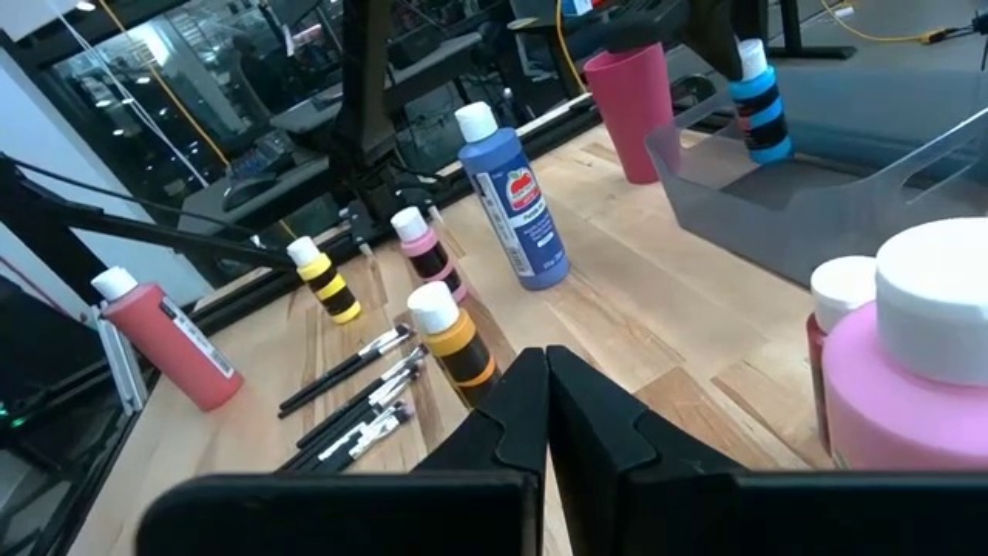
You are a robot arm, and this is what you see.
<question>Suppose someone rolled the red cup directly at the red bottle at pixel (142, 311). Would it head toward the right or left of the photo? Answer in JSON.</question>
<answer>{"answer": "left"}</answer>
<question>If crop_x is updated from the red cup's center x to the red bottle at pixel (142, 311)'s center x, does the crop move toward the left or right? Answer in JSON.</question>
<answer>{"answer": "left"}</answer>
